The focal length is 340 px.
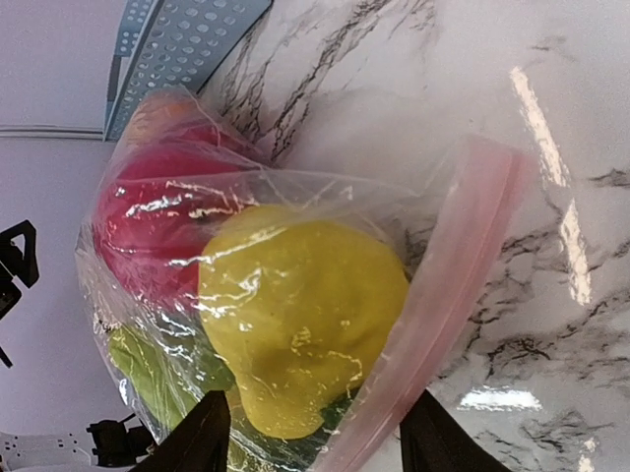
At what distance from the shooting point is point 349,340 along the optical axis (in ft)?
0.33

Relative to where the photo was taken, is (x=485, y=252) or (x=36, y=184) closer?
(x=485, y=252)

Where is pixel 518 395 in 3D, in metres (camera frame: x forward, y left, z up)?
(0.097, -0.077, -0.059)

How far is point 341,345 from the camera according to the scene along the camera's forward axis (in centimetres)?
10.1

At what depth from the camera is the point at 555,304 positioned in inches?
3.53

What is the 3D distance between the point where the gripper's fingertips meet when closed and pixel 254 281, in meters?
0.04

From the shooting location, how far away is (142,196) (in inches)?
5.49

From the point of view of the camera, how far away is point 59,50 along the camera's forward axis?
500 mm

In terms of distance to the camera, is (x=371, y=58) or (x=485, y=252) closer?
(x=485, y=252)

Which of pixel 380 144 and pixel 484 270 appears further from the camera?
pixel 380 144

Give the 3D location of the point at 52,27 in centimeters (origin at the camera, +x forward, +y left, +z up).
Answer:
(43.6, 48.7, 39.5)

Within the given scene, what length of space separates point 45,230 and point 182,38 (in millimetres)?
768

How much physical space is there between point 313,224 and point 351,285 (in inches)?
0.87

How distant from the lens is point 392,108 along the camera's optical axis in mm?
141

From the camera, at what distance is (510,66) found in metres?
0.10

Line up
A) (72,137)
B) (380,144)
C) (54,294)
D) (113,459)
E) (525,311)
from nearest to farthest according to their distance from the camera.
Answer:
(525,311) < (380,144) < (113,459) < (54,294) < (72,137)

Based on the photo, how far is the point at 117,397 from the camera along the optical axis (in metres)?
0.71

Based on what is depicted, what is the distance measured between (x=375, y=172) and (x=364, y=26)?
78mm

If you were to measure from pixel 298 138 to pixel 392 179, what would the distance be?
73 millimetres

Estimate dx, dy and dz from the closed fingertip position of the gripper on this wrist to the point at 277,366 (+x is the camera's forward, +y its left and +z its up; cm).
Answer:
(0.9, 1.2, 0.9)

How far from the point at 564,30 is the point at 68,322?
962 mm

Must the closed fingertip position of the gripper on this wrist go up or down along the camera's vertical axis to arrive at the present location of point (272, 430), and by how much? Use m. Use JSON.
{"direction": "down", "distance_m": 0.023}

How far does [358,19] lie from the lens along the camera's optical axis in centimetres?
15.1

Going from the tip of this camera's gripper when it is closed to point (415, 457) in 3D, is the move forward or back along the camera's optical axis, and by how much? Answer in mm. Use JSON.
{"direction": "back", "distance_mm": 18}

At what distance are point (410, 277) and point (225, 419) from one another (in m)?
0.09

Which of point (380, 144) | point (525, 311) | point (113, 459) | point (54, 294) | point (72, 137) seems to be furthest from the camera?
point (72, 137)

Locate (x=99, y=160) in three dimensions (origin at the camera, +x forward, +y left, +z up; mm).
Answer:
(839, 597, 209)
